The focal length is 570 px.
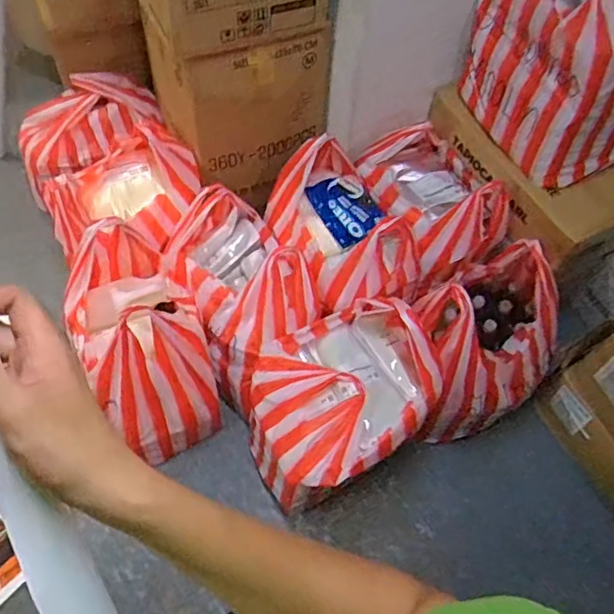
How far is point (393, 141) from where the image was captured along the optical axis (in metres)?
1.45

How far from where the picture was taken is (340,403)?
1207 millimetres

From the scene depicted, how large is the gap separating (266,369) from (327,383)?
13.5cm

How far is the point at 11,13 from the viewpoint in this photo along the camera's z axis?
1.94 meters

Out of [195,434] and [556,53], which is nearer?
[556,53]

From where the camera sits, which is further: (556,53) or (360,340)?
(360,340)

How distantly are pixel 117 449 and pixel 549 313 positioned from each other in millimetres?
1214

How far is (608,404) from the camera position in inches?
53.41

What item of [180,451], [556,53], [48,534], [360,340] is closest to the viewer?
[48,534]

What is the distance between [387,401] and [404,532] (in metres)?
0.45

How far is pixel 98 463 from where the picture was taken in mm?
320

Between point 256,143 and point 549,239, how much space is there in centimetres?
79.2

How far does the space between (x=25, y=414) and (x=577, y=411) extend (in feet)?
4.75

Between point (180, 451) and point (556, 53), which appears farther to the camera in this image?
point (180, 451)

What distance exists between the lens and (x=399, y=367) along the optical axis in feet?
4.30

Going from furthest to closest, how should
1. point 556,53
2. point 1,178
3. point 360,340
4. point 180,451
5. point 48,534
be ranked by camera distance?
point 1,178 > point 180,451 > point 360,340 > point 556,53 > point 48,534

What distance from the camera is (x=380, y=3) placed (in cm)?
119.8

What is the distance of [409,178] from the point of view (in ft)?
4.84

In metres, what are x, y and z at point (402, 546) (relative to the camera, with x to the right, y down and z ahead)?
(0.239, 0.599, 1.491)

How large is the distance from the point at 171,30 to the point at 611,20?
0.87 meters

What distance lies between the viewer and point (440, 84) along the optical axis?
1486 mm

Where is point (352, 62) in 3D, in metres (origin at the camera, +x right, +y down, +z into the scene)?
(0.110, -0.590, 1.348)

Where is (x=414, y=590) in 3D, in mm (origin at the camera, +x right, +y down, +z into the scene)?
(72, 188, 397)
